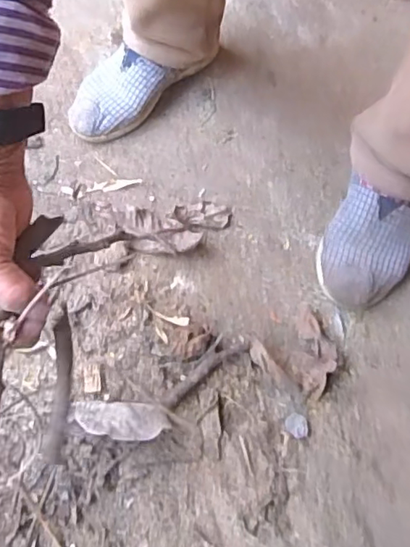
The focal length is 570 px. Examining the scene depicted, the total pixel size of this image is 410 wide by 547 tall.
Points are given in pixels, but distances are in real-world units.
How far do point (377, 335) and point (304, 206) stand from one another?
161 mm

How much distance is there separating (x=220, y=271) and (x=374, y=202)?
0.590 ft

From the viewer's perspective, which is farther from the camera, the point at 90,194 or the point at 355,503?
the point at 90,194

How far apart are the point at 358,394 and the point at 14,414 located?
1.077 ft

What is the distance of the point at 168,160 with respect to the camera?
681 millimetres

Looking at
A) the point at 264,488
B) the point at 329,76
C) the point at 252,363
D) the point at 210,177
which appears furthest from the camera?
the point at 329,76

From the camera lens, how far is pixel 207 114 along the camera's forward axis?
2.352 feet

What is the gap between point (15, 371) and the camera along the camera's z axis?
0.557 m

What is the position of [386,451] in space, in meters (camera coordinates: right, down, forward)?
(0.162, 0.156, 0.576)

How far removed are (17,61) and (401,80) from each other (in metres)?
0.388

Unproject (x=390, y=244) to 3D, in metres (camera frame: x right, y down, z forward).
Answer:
(0.192, -0.034, 0.623)

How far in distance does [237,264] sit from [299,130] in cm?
20.4

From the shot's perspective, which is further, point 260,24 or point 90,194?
point 260,24

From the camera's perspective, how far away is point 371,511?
54.7 centimetres

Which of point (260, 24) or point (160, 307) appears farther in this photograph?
point (260, 24)

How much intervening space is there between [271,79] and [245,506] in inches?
20.01

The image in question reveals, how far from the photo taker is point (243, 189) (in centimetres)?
68.0

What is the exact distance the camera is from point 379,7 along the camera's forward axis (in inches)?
32.79

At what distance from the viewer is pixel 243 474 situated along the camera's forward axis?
54.0 cm

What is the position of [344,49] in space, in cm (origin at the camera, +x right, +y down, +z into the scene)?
(19.4, -31.1, 77.9)

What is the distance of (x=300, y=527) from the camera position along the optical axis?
0.532 meters

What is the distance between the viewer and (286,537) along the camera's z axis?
526 millimetres

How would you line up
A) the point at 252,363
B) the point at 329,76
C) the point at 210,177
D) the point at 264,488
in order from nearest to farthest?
1. the point at 264,488
2. the point at 252,363
3. the point at 210,177
4. the point at 329,76
